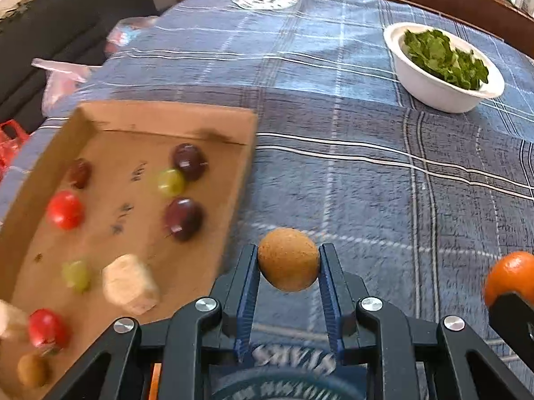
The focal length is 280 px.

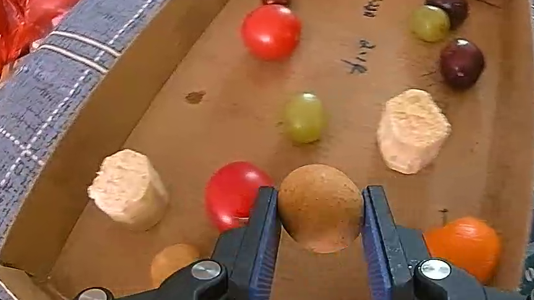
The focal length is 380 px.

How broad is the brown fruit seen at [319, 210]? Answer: 2.5 cm
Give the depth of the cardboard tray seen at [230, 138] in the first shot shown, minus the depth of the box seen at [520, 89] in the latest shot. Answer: 3.9 cm
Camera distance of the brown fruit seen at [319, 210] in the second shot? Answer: 10.7 cm
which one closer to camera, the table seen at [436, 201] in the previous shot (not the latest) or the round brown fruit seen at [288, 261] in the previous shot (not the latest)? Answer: The round brown fruit
